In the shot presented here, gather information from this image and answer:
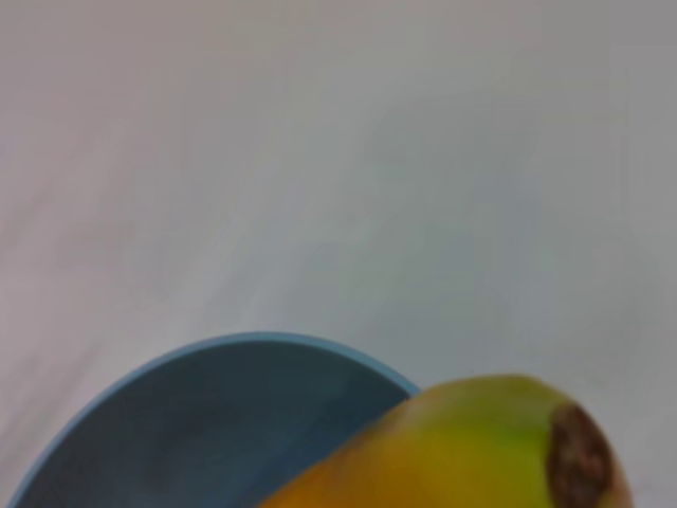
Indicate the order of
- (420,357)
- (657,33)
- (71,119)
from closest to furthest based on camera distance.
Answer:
(420,357) < (657,33) < (71,119)

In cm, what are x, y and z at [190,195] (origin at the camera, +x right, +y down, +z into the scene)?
(-9.7, -3.8, 40.4)

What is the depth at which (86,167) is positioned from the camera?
1.430 ft

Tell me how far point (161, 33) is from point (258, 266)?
0.244m

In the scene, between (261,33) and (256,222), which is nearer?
(256,222)

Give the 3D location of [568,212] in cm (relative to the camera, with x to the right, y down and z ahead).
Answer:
(11.4, -2.2, 33.1)

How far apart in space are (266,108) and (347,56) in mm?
65

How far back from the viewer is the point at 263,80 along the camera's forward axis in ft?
1.448

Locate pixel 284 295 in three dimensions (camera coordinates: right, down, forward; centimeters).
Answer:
(-3.4, 2.2, 34.8)

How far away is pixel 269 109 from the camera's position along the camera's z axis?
1.395 ft

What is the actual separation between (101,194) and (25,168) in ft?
0.226

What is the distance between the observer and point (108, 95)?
1.556 feet

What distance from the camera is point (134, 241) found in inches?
15.55

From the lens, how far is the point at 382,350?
319mm

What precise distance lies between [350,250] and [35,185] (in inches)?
9.08

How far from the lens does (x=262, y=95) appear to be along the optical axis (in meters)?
0.434

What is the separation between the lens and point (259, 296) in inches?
13.88

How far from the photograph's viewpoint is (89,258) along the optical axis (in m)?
0.395

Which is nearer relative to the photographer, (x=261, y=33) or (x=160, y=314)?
(x=160, y=314)

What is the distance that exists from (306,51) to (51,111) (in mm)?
194

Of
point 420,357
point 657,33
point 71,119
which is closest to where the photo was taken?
point 420,357

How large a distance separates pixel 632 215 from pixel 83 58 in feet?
1.360
